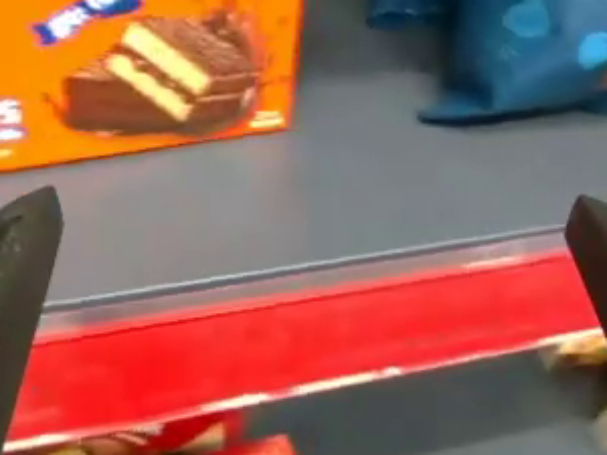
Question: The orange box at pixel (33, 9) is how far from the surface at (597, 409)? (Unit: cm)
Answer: 65.2

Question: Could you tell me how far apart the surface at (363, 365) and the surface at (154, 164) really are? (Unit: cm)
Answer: 11.5

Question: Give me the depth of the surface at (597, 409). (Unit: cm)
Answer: 67.7

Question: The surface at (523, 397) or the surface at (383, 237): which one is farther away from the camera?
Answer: surface at (523, 397)

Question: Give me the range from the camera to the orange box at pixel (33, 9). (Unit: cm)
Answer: 22.2

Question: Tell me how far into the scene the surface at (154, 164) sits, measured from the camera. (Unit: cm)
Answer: 26.8

